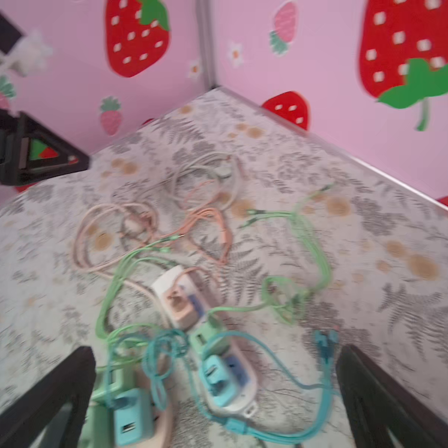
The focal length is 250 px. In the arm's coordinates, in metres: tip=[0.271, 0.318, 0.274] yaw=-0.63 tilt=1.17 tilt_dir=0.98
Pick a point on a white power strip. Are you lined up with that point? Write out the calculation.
White power strip: at (243, 406)
Going straight down, the gripper lands at: (230, 416)
Offset right in the picture: about 0.016 m
Offset up in the picture: about 0.008 m
Picture right, in the arm's axes = (cos(yaw), sin(yaw)) = (cos(-0.63), sin(-0.63)) = (0.808, -0.589)
Picture up, in the arm's axes = (-sin(yaw), cos(yaw)) = (0.589, 0.808)
Move = offset right * picture right + offset up * picture up = 0.016 * (0.808, -0.589) + 0.008 * (0.589, 0.808) = (0.018, -0.003) m
Target = tip + move = (0.271, 0.318) + (0.018, -0.003) = (0.289, 0.315) m
Distance to move = sqrt(0.018^2 + (-0.003)^2) = 0.018 m
Lined up (within 0.02 m)? 0.018 < 0.02, so yes
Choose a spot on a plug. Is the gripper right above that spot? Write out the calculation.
Plug: at (134, 422)
Going straight down, the gripper lands at: (230, 416)
Offset right in the picture: about -0.093 m
Offset up in the picture: about -0.007 m
Picture right, in the arm's axes = (cos(yaw), sin(yaw)) = (cos(-0.63), sin(-0.63)) = (0.808, -0.589)
Picture up, in the arm's axes = (-sin(yaw), cos(yaw)) = (0.589, 0.808)
Move = offset right * picture right + offset up * picture up = -0.093 * (0.808, -0.589) + (-0.007) * (0.589, 0.808) = (-0.079, 0.049) m
Target = tip + move = (0.271, 0.318) + (-0.079, 0.049) = (0.192, 0.367) m
Distance to move = sqrt((-0.079)^2 + 0.049^2) = 0.093 m
Lined up (within 0.02 m)? 0.093 >= 0.02, so no
